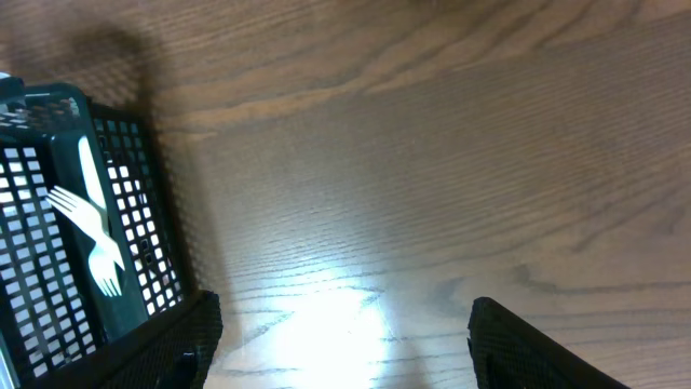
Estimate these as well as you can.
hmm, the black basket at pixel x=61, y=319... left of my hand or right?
left
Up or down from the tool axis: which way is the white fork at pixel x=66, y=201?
Down
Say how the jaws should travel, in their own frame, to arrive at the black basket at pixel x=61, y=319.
Left by 10.1 in, then down by 6.5 in, then forward by 6.5 in
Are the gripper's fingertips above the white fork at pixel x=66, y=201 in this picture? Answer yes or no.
No
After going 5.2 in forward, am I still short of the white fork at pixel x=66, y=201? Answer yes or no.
Yes
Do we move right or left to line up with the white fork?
left
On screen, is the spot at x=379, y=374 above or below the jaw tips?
Below
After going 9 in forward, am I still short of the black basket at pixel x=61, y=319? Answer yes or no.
No
